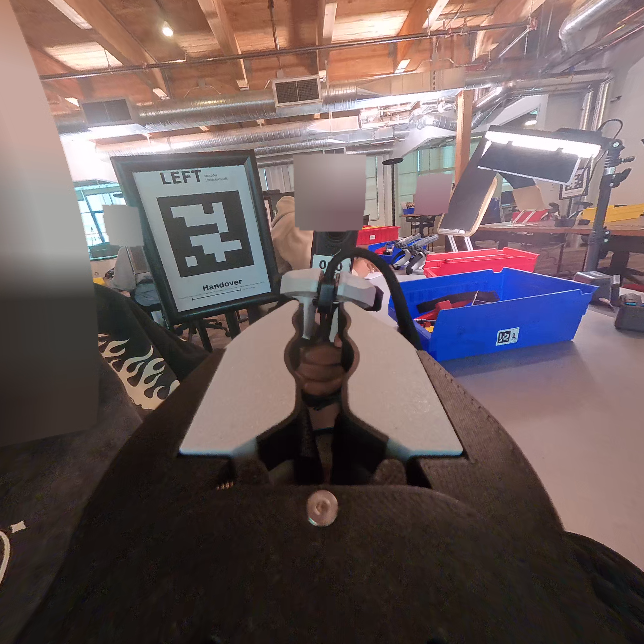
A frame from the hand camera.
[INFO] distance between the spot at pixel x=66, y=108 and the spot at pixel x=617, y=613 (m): 6.4
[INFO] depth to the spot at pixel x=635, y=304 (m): 0.5
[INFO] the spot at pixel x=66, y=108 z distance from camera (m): 4.0
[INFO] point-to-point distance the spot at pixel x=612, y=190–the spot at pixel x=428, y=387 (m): 6.5
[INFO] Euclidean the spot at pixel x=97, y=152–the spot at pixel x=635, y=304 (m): 7.1
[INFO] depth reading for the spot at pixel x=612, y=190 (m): 4.2
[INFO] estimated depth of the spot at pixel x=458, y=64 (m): 4.3
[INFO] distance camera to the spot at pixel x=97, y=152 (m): 4.9
